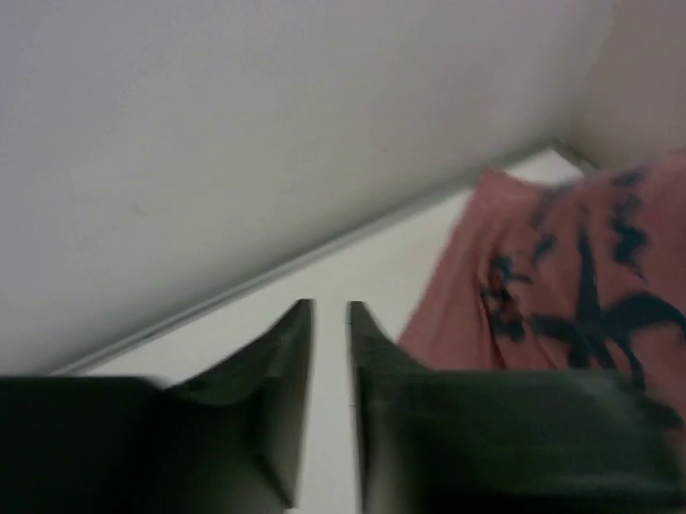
Comparing the spot at pixel x=490, y=55 and the spot at pixel x=9, y=247, the smaller distance from the camera belongs to the spot at pixel x=9, y=247.
From the camera's viewpoint, the farther of the spot at pixel x=278, y=167 and the spot at pixel x=354, y=213 is the spot at pixel x=354, y=213.
Measured in 3D, the distance from the spot at pixel x=281, y=354 to the spot at pixel x=354, y=213 is 27.8 in.
Of the spot at pixel x=212, y=119 and the spot at pixel x=281, y=354, the more distant from the viewpoint is the spot at pixel x=212, y=119.
From the lens, the spot at pixel x=543, y=156 is about 35.4 in away.
In the real scene, the spot at pixel x=490, y=55 and the spot at pixel x=278, y=167 are separated by 15.7 in, point to point.
Measured point to point, the spot at pixel x=212, y=119 and the spot at pixel x=9, y=247 are 11.3 in apart.
